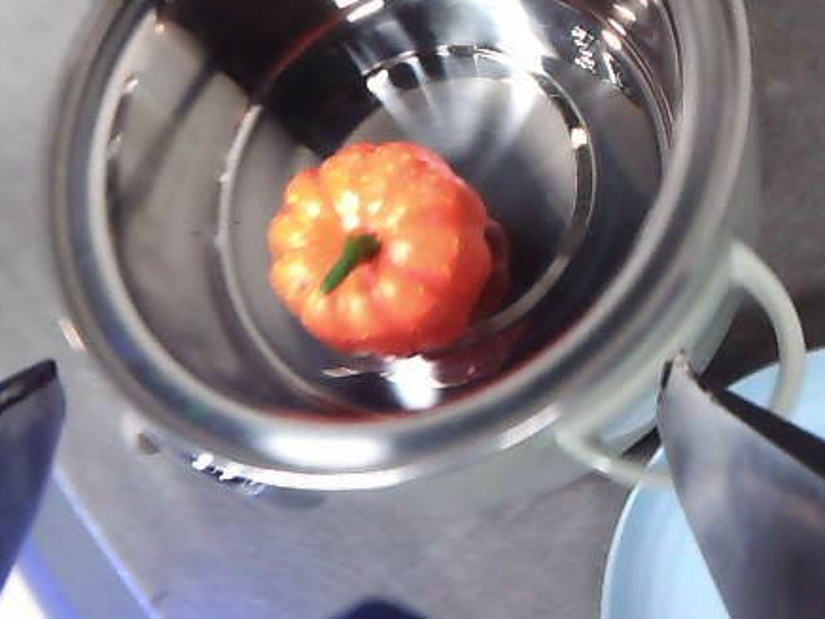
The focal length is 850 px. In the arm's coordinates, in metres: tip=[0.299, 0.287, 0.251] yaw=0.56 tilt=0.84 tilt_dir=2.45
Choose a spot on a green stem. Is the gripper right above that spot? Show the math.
Green stem: at (345, 264)
Spot straight below the gripper: (499, 474)
Gap right in the picture ≈ -0.047 m
Gap up in the picture ≈ 0.067 m
Picture right, in the arm's axes = (cos(yaw), sin(yaw)) = (cos(0.56), sin(0.56)) = (0.847, 0.531)
Picture up, in the arm's axes = (-sin(yaw), cos(yaw)) = (-0.531, 0.847)
Move = gap right × picture right + gap up × picture up = -0.047 × (0.847, 0.531) + 0.067 × (-0.531, 0.847) = (-0.075, 0.032) m
Goal = tip + move = (0.299, 0.287) + (-0.075, 0.032) = (0.224, 0.319) m
Distance to move = √((-0.075)² + 0.032²) = 0.082 m
Lined up (within 0.02 m)? 0.082 ≥ 0.02, so no
